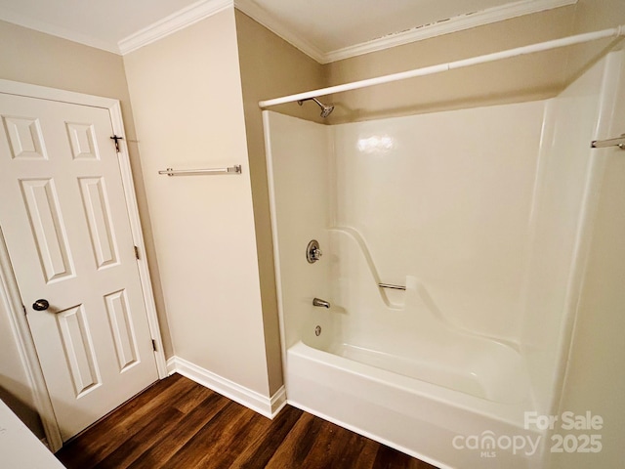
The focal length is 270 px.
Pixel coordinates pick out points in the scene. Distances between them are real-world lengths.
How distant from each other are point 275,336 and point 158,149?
4.78 ft

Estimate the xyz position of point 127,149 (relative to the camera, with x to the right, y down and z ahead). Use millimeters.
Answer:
(-1243, -574, 1786)

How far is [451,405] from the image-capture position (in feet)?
4.16

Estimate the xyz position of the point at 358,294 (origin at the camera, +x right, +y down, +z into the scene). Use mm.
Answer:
(382, 495, 2191)

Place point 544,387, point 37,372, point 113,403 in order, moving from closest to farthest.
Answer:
1. point 544,387
2. point 37,372
3. point 113,403

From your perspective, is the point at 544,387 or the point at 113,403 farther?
the point at 113,403

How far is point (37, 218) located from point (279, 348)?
5.12ft

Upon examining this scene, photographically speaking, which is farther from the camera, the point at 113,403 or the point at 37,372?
the point at 113,403

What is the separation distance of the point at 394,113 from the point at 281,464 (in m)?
2.26

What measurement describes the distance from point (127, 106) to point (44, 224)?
90 cm

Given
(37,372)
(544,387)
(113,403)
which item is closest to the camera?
(544,387)

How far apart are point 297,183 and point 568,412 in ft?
5.49

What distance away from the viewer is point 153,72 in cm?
164

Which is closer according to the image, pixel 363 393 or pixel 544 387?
pixel 544 387

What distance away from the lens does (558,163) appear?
54.4 inches

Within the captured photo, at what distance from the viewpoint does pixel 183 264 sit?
1893 mm

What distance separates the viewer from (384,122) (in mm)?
1912

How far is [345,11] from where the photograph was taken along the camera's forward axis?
145 centimetres

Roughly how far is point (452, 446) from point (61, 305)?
225 cm

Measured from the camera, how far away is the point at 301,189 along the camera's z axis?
5.99ft

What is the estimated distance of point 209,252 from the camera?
1.73 metres

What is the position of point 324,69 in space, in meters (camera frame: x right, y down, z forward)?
(0.09, -1.28, 2.07)

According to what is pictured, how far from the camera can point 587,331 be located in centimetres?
95
